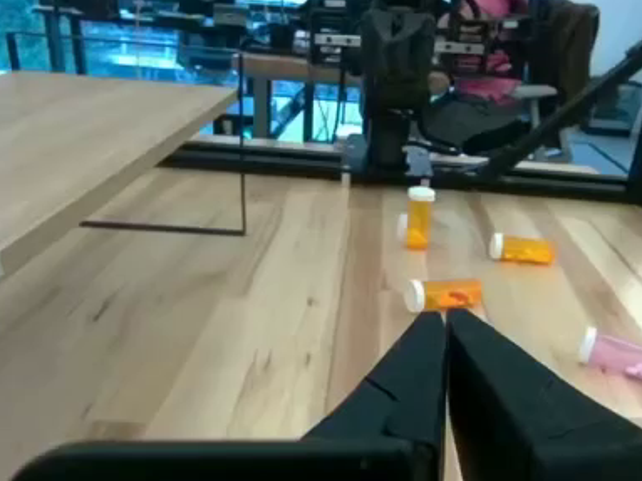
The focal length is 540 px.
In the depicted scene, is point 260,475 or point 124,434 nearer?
point 260,475

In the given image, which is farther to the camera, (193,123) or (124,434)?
(193,123)

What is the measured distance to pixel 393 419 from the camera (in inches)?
2.44

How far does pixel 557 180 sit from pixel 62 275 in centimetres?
62.6

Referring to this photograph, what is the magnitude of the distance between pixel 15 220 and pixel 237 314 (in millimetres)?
221

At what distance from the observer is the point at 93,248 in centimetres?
54.5

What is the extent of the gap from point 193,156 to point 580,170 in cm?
57.0

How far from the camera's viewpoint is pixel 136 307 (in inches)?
17.81

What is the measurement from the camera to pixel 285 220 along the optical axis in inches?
24.54

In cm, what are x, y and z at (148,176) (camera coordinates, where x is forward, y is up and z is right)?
(74.5, 8.3, -22.2)

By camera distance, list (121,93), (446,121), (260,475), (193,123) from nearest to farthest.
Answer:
(260,475) → (193,123) → (121,93) → (446,121)

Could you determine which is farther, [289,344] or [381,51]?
[381,51]

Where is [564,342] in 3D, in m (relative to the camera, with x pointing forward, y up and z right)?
(0.415, -0.082, 0.195)

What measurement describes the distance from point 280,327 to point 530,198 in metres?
0.460

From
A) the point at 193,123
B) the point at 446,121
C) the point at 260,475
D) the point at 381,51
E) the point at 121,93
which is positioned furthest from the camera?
the point at 446,121

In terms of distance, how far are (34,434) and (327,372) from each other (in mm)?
174

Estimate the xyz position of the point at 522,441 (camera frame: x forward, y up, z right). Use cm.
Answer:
(5.8, -2.2, 2.2)

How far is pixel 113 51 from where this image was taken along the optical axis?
14.623ft

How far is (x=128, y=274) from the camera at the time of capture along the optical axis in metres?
0.501

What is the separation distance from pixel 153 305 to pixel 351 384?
182mm

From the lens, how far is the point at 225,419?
0.338 m

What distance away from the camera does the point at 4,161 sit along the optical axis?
12.41 inches

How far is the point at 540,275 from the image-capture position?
0.518 m
